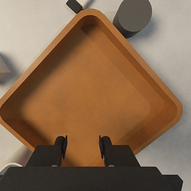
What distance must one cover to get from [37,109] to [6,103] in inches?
1.74

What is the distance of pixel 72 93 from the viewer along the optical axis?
20.5 cm

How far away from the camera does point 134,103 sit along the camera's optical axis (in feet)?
0.700

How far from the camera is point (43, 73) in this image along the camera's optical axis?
7.75 inches

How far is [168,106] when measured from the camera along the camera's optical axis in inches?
8.09

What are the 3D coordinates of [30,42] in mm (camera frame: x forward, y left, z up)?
(190, 97, 80)

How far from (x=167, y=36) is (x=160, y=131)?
0.441ft

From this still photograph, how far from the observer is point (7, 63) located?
194 mm

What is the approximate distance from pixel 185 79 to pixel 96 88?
136 mm

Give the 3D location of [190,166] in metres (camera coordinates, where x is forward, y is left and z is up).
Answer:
(0.244, -0.163, -0.123)

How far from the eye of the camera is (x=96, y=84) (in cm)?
20.4

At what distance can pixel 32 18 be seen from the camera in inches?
7.22

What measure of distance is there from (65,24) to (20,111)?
0.153m

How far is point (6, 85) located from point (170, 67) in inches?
10.08

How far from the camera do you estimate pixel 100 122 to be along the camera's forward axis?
0.712ft

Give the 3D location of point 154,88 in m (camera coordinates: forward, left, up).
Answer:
(0.202, -0.086, 0.011)

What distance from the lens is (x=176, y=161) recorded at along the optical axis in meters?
0.241
